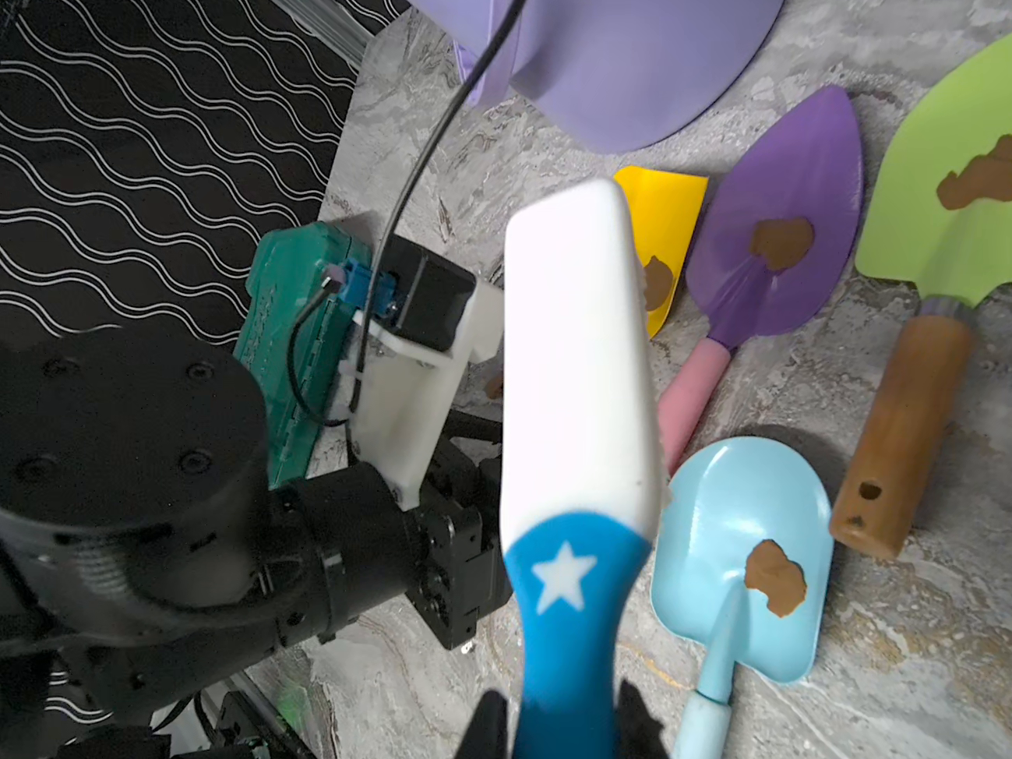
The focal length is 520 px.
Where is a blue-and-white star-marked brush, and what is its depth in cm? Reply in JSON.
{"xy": [581, 458], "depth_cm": 10.3}
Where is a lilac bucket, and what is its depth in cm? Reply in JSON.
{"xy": [633, 46], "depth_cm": 24.5}
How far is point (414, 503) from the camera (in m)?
0.22
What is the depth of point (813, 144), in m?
0.23
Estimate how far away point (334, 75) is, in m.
0.72
